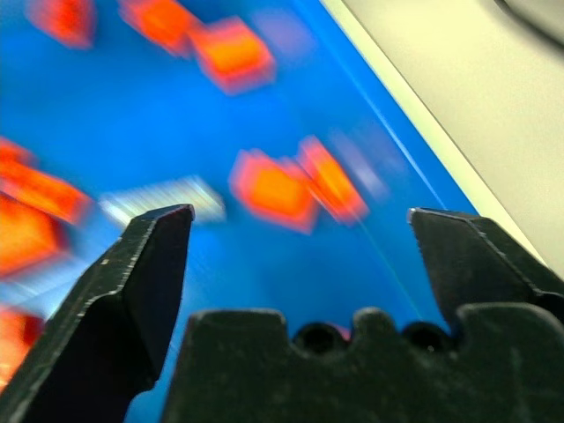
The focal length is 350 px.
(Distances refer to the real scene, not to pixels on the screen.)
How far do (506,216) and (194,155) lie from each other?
0.163m

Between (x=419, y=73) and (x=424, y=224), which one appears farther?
(x=419, y=73)

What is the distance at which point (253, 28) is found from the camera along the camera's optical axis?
19.5 cm

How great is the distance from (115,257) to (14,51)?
0.660 feet

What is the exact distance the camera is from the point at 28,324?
0.134m

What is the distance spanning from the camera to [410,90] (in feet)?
0.677

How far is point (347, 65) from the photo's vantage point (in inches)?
5.68

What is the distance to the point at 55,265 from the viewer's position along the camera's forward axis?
5.75 inches

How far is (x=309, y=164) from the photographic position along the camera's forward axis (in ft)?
0.564

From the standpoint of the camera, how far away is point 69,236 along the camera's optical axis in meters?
0.152

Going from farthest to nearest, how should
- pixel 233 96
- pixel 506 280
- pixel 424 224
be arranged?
1. pixel 233 96
2. pixel 424 224
3. pixel 506 280

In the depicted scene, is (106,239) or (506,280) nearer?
(506,280)

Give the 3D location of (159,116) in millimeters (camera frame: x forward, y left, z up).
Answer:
(188, 64, 51)

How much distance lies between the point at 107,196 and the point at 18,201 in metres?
0.036

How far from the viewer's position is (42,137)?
0.583 ft

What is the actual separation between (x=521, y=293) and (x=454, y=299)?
19 millimetres

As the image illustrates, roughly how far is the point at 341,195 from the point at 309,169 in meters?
0.021

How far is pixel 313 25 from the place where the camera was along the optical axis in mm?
154

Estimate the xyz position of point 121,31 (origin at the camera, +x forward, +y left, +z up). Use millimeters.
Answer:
(208, 95, 109)

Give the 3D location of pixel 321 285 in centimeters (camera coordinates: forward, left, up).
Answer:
(15.4, -1.9, -3.3)

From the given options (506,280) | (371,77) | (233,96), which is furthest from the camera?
(233,96)

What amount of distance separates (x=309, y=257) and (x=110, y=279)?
10.7 cm
